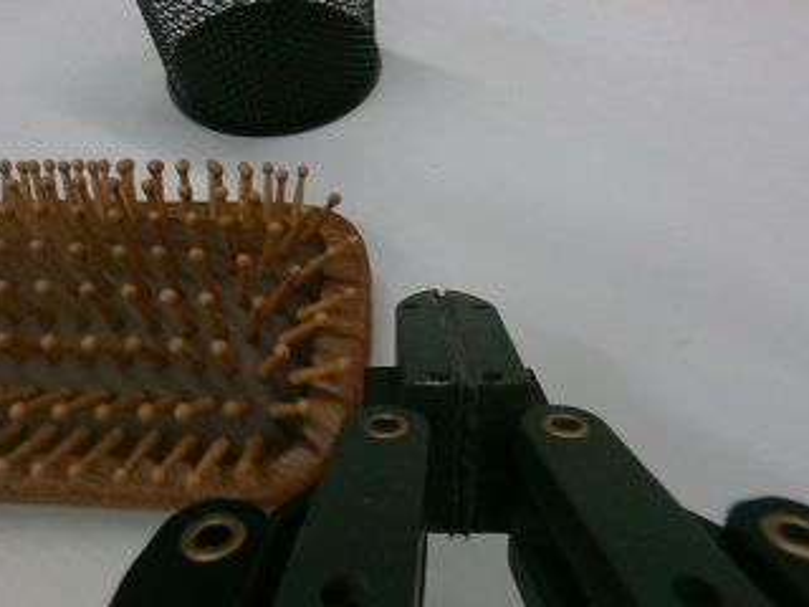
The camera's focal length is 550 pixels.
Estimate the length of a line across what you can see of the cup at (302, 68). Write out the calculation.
Real size ≈ 7.6 cm
Endpoints: (165, 68), (380, 68)
Size in the image = 380 − 165 = 215 px
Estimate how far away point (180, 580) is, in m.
0.048
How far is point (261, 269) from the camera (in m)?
0.129
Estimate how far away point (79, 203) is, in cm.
12.2
